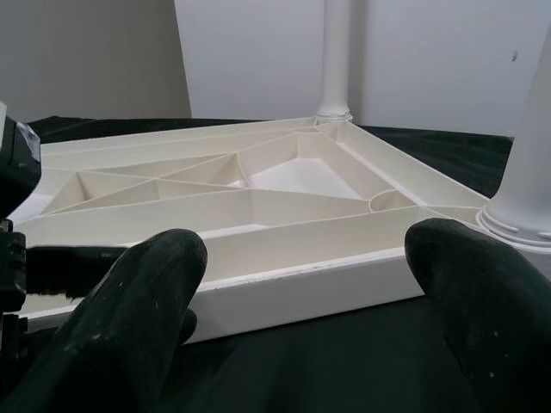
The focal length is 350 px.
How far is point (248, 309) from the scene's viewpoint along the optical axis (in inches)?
7.46

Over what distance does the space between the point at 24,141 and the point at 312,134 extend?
0.36 meters

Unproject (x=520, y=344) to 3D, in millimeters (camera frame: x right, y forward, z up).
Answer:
(42, 60, -25)

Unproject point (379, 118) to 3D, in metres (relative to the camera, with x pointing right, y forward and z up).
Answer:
(0.201, 0.673, 0.163)

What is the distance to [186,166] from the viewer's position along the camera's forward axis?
0.37m

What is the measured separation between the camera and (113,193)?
28.9 cm

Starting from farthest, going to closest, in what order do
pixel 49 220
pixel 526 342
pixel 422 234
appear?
pixel 49 220 > pixel 422 234 > pixel 526 342

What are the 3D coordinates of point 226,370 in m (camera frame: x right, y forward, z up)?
(-0.025, 0.178, -0.086)

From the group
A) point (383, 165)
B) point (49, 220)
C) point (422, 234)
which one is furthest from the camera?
point (383, 165)

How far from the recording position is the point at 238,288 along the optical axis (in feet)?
0.60

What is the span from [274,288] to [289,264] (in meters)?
0.03

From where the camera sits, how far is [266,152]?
423 millimetres

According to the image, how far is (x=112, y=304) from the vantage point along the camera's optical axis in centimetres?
6.1

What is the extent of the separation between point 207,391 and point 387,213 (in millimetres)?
144

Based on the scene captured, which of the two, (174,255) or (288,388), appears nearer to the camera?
(174,255)

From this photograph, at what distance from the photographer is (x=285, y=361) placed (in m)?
0.18

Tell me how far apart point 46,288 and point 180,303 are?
11.1 cm

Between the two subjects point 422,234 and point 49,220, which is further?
point 49,220

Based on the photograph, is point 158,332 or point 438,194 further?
point 438,194

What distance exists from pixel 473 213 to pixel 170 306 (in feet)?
0.71

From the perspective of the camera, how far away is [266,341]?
19.3cm

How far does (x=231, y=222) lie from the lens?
286 mm

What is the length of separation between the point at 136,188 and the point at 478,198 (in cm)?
26.6
